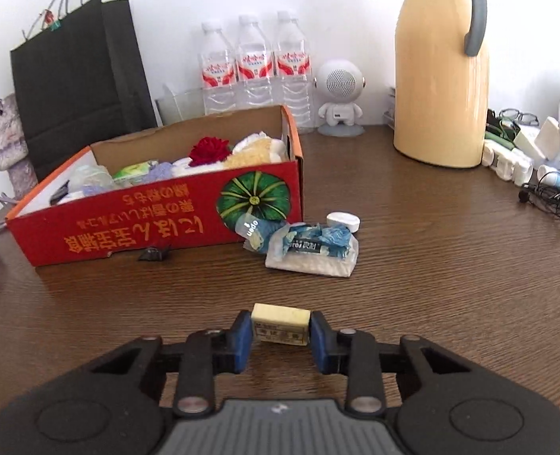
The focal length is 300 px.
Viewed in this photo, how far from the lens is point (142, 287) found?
220mm

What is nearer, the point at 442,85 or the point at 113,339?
the point at 113,339

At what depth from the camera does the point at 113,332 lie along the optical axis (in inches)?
7.20

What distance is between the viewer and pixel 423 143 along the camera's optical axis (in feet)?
1.153

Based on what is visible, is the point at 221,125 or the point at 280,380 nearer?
the point at 280,380

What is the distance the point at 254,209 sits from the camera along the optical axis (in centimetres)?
23.4

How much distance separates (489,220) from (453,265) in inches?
3.77

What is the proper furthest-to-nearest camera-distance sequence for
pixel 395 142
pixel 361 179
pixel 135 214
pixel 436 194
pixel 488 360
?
1. pixel 395 142
2. pixel 361 179
3. pixel 436 194
4. pixel 135 214
5. pixel 488 360

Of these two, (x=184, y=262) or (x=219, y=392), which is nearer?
(x=219, y=392)

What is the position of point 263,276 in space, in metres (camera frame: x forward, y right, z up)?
(0.218, -0.012, -0.037)

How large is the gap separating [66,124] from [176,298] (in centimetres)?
42.8

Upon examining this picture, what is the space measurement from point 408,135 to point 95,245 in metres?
0.404

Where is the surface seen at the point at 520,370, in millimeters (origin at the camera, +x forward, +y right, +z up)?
(120, 150, -85)

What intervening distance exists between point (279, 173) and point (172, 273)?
11.9 centimetres

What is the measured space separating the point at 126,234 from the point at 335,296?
0.188 metres

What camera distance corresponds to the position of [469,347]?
0.473ft

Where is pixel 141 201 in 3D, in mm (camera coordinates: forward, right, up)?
(223, -113, 23)

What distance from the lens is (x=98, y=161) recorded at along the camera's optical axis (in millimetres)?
422

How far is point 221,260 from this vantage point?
0.238 m

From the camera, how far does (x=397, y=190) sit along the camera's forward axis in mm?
307

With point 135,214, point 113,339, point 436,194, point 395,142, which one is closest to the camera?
point 113,339

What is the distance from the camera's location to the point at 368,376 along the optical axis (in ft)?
0.214

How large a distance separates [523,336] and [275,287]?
18.5 centimetres
